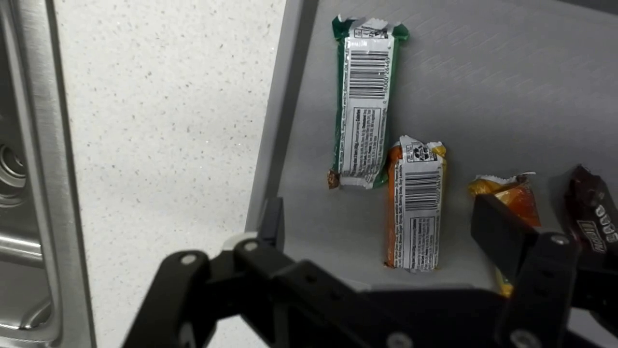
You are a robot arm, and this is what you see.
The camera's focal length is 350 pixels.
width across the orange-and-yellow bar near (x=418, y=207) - 4.0 cm
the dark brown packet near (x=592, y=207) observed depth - 25.7 cm
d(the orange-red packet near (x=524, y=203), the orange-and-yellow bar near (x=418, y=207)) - 7.7 cm
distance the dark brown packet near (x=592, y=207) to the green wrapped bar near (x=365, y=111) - 17.9 cm
